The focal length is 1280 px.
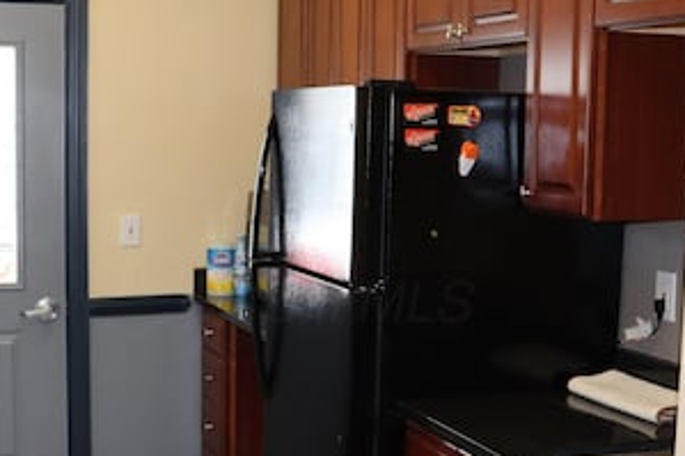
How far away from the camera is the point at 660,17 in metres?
2.61

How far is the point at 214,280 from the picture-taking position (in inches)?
196

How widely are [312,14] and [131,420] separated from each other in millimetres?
1725

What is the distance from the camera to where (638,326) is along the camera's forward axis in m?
3.34

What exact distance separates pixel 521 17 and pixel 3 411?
2.71 metres

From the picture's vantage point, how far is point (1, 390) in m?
4.83

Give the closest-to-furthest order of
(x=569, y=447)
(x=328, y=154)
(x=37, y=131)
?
(x=569, y=447) < (x=328, y=154) < (x=37, y=131)

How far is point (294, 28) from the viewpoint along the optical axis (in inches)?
190

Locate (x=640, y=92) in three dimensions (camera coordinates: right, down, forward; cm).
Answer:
(67, -30, 290)

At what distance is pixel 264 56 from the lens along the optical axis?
16.6 ft

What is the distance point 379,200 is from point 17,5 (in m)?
2.21

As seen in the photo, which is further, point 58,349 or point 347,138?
point 58,349

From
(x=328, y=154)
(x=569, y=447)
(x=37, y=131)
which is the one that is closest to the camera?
(x=569, y=447)

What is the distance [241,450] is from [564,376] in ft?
5.62

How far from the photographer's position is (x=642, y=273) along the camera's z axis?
3354mm

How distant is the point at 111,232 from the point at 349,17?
1.34 meters

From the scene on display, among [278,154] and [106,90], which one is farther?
[106,90]

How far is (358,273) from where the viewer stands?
3126 mm

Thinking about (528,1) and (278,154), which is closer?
(528,1)

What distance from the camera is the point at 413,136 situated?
10.2ft

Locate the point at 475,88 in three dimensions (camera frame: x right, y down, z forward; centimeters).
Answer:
(41, -43, 395)

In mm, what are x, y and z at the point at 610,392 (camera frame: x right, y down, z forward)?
(656, 404, 3113)

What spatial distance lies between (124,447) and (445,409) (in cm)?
224
